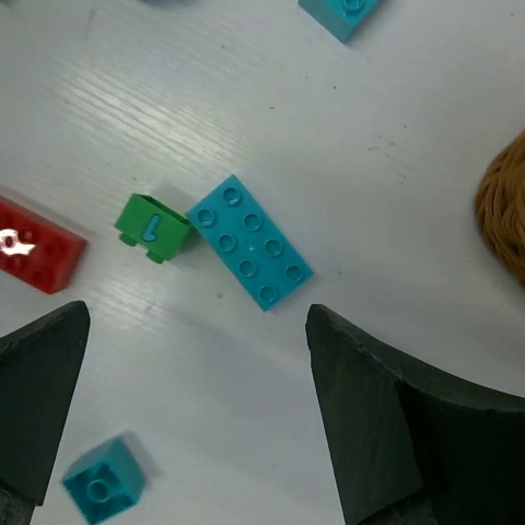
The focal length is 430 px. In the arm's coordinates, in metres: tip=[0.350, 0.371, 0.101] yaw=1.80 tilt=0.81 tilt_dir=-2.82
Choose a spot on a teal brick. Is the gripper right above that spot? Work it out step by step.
Teal brick: at (248, 257)
Spot straight below the gripper: (218, 284)
Error right in the image ≈ 0.016 m
Error up in the image ≈ 0.016 m
Image right, in the arm's axes = (cos(yaw), sin(yaw)) = (cos(1.80), sin(1.80)) = (-0.227, 0.974)
Image up, in the arm's axes = (-sin(yaw), cos(yaw)) = (-0.974, -0.227)
Move = error right × image right + error up × image up = 0.016 × (-0.227, 0.974) + 0.016 × (-0.974, -0.227) = (-0.019, 0.012) m
Goal = tip + move = (0.350, 0.371) + (-0.019, 0.012) = (0.331, 0.383) m
Distance to move = √((-0.019)² + 0.012²) = 0.022 m
Lined up (within 0.02 m)? 0.022 ≥ 0.02, so no
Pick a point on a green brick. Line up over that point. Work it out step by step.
Green brick: at (152, 230)
Spot straight below the gripper: (218, 284)
Error right in the image ≈ -0.028 m
Error up in the image ≈ 0.029 m
Image right, in the arm's axes = (cos(yaw), sin(yaw)) = (cos(1.80), sin(1.80)) = (-0.227, 0.974)
Image up, in the arm's axes = (-sin(yaw), cos(yaw)) = (-0.974, -0.227)
Move = error right × image right + error up × image up = -0.028 × (-0.227, 0.974) + 0.029 × (-0.974, -0.227) = (-0.022, -0.034) m
Goal = tip + move = (0.350, 0.371) + (-0.022, -0.034) = (0.328, 0.337) m
Distance to move = √((-0.022)² + (-0.034)²) = 0.040 m
Lined up before moving (within 0.02 m)? 0.040 ≥ 0.02, so no
